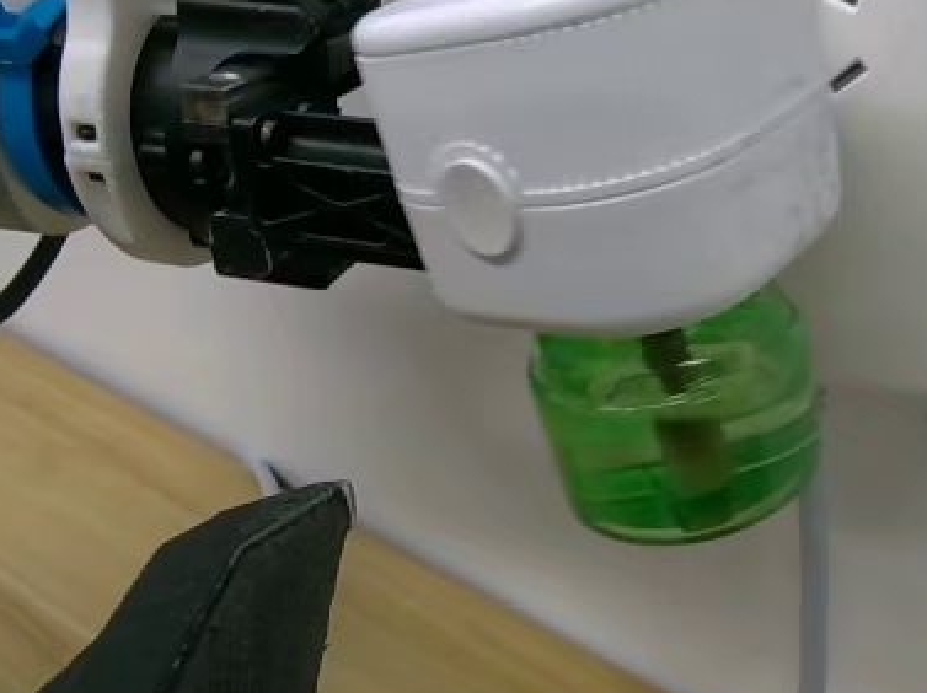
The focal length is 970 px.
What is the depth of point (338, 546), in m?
0.10
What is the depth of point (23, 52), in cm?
19.2
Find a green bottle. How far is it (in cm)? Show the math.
Position in the image: (682, 431)
Endpoints: (554, 453), (816, 396)
Apparent size = √((816 − 554)² + (453 − 396)²) = 268 px
Actual size ≈ 4.5 cm
Depth = focal length × actual size / apparent size = 970 × 4.5 / 268 = 16.3 cm
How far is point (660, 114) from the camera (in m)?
0.11
